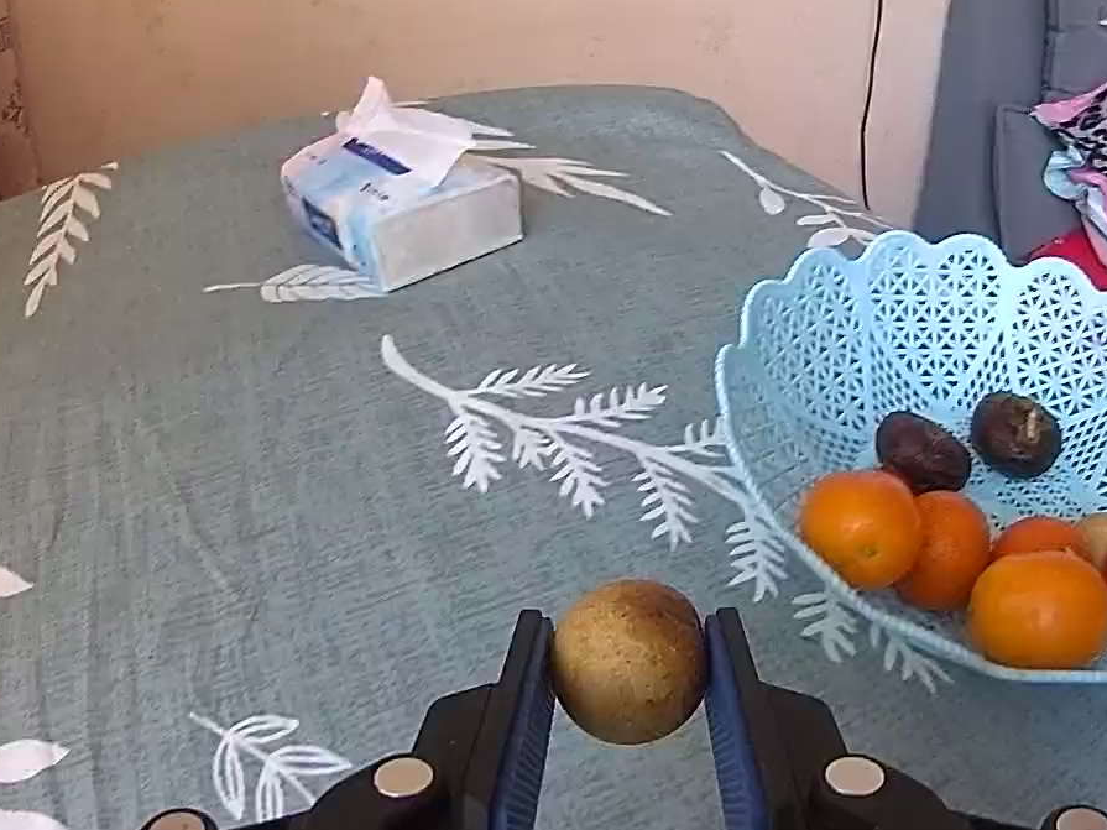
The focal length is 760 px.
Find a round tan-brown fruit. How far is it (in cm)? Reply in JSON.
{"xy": [632, 640], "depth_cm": 10.8}
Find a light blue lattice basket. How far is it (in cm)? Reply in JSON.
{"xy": [920, 328], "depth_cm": 32.0}
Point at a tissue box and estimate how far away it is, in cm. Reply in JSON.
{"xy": [398, 233], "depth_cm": 36.0}
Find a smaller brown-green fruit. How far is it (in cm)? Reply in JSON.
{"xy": [1017, 433], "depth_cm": 26.8}
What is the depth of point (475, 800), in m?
0.074
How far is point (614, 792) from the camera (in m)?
0.192
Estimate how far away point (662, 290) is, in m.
0.386
